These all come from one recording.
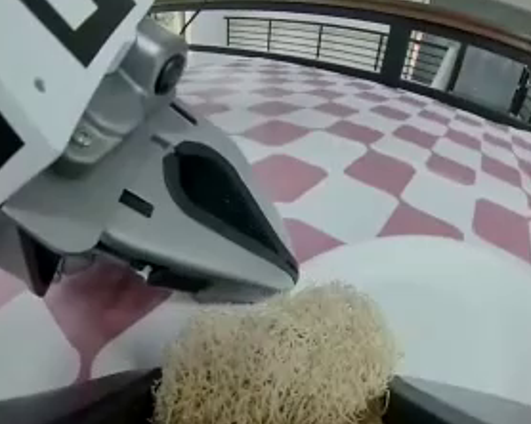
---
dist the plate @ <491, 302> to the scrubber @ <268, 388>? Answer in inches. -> around 7.0 inches
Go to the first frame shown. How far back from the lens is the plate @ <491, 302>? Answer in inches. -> around 6.2 inches
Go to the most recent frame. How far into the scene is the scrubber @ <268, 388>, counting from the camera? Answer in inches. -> around 2.6 inches
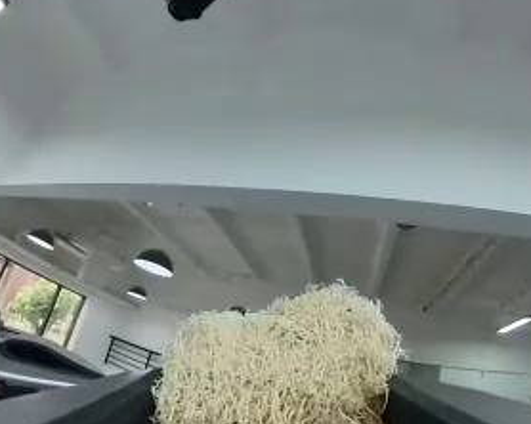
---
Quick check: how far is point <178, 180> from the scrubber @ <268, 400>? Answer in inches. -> around 66.7 inches
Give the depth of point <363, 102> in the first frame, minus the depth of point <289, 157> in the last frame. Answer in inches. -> -38.8 inches
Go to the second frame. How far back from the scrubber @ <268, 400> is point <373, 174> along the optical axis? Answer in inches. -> around 50.7 inches
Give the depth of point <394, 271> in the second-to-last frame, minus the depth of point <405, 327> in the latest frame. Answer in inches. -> -219.1 inches
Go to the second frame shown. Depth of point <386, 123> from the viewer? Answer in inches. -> around 60.2 inches
